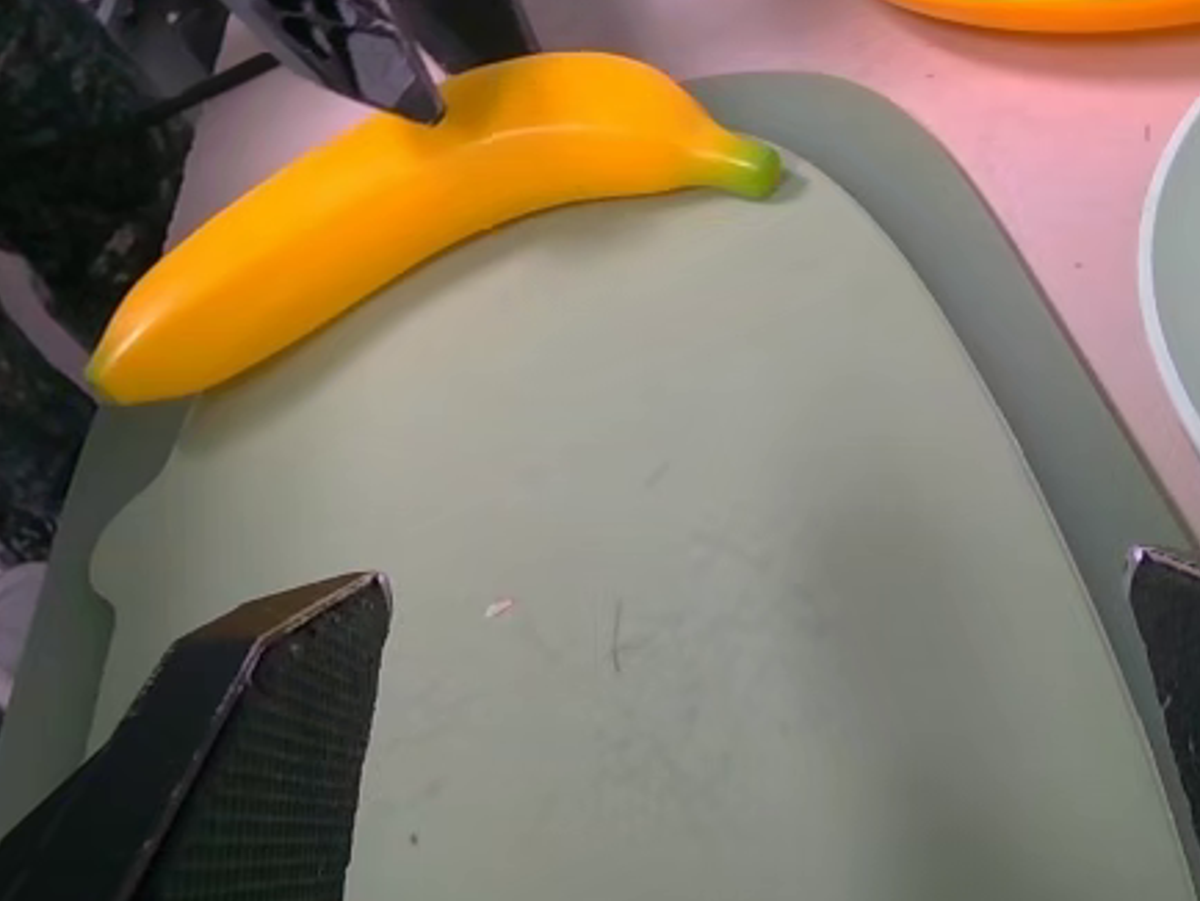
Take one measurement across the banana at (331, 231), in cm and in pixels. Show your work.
Actual span ≈ 13.7 cm
Edges: (119, 305), (697, 106)
Span in pixels = √((697 - 119)² + (305 - 106)²) = 611 px
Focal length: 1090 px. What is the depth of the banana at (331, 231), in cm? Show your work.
Distance from the camera = focal length × actual span / span in pixels = 1090 × 13.7 / 611 = 24.4 cm
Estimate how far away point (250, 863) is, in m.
0.07
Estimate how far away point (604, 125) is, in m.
0.24
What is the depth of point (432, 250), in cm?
25.4
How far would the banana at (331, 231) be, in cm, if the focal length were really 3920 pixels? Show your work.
Distance from the camera = focal length × actual span / span in pixels = 3920 × 13.7 / 611 = 87.9 cm
